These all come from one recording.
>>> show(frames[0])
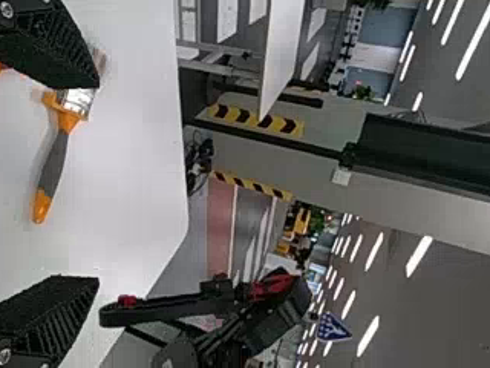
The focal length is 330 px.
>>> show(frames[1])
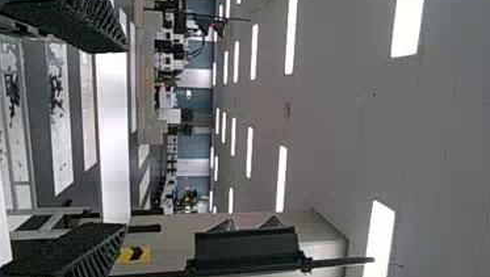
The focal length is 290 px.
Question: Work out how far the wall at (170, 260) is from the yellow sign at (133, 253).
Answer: around 0.33 metres

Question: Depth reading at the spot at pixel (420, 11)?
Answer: around 1.98 metres

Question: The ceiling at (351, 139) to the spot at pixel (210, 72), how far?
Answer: around 8.96 metres

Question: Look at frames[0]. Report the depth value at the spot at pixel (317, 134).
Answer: around 2.64 metres

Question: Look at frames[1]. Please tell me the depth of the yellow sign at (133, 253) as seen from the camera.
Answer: around 2.48 metres

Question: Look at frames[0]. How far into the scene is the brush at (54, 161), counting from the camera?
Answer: around 0.38 metres

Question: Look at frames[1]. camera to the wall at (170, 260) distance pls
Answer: around 2.57 metres

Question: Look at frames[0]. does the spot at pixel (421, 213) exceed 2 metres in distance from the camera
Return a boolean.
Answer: true

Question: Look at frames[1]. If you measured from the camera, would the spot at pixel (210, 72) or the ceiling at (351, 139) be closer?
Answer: the ceiling at (351, 139)

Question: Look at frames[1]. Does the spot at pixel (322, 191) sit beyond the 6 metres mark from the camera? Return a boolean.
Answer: false

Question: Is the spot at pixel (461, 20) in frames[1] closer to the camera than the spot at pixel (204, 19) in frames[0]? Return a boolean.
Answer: true

